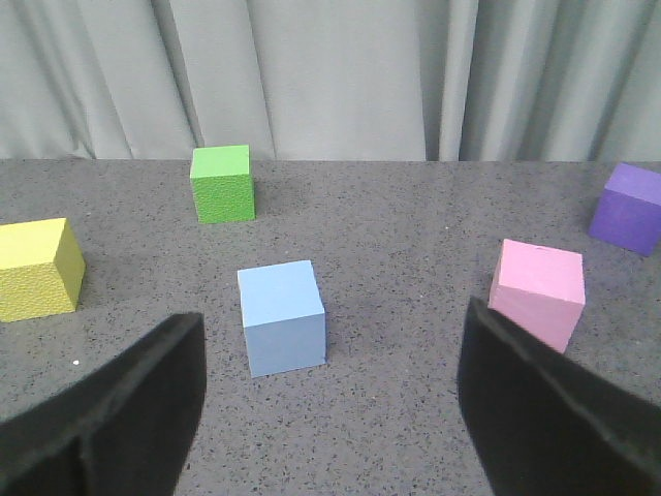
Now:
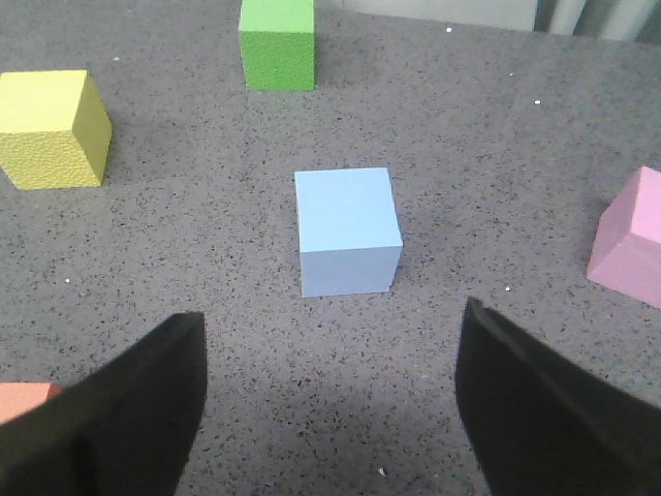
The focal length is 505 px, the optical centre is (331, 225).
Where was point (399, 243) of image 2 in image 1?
[322, 311]
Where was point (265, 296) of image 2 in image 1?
[219, 381]
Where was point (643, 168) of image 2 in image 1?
[505, 240]
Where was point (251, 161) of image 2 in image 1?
[204, 277]
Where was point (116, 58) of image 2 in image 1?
[88, 213]
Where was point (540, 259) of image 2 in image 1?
[447, 324]
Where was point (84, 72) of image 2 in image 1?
[64, 219]
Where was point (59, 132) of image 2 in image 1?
[43, 264]
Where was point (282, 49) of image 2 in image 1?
[225, 189]
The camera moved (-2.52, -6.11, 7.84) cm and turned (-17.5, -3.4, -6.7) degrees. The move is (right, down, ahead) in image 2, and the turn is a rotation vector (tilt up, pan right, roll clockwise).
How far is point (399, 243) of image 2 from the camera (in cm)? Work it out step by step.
In image 1: (322, 311)
Lens distortion: small
With the camera's turn undone = (322, 311) rotated by (17.5, 3.4, 6.7) degrees = (351, 156)
Parallax in y = 156 - 243 = -87 px
Pixels from centre = 156 - 225 = -69 px
Depth = (focal length × move down - pixels from centre × move ahead) / parallax = (505 × (-6.11) - (-69) × 7.84) / (-87) = (-3085.55 - (-540.96)) / (-87) = -2544.59 / (-87) = 29.2 cm
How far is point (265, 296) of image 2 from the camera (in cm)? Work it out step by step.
In image 1: (219, 381)
Lens distortion: small
With the camera's turn undone = (219, 381) rotated by (17.5, 3.4, 6.7) degrees = (246, 210)
Parallax in y = 210 - 296 = -86 px
Pixels from centre = 210 - 225 = -15 px
Depth = (focal length × move down - pixels from centre × move ahead) / parallax = (505 × (-6.11) - (-15) × 7.84) / (-86) = (-3085.55 - (-117.6)) / (-86) = -2967.95 / (-86) = 34.5 cm
